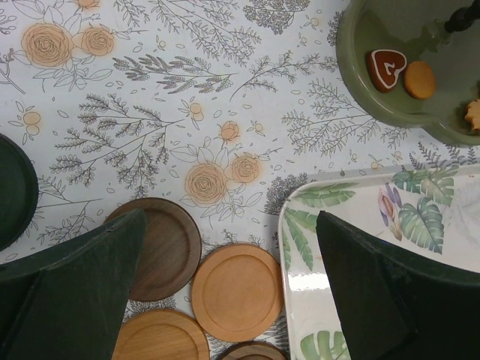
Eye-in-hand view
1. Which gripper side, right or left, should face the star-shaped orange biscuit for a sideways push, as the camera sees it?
right
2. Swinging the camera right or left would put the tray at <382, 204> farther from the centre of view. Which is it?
left
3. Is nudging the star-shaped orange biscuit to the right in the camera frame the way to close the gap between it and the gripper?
no
